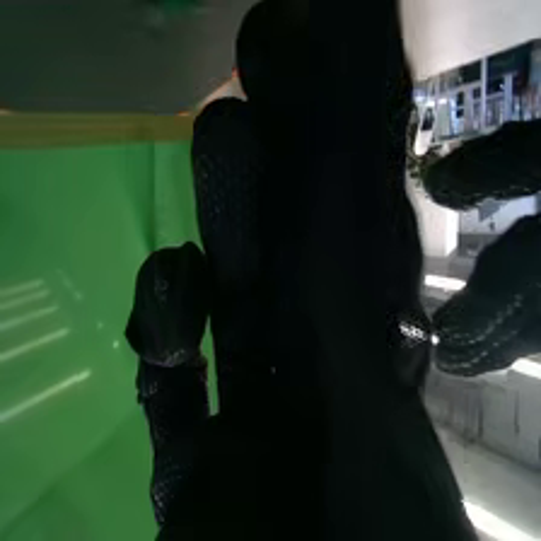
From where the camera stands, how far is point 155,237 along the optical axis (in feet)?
4.146

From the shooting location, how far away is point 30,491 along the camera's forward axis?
962 mm

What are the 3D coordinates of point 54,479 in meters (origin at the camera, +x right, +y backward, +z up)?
(-0.817, -1.010, -0.443)

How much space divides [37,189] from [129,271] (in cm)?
35.2

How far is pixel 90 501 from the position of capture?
3.564 ft

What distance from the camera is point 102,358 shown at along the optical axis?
3.678 ft

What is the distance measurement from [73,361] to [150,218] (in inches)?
17.30

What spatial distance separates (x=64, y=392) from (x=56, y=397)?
23 mm

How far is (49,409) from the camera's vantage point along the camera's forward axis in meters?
0.990

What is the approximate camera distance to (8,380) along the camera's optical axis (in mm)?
906

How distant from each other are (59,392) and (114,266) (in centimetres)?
32.5

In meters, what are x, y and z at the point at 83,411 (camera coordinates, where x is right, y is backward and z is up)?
(-0.754, -1.073, -0.320)

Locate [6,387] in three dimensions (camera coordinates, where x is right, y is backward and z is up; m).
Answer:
(-0.889, -0.903, -0.224)

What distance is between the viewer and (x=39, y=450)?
0.975 m

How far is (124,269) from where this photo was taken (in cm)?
117.3

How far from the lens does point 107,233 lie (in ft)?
3.669

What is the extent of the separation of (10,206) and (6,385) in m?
0.335
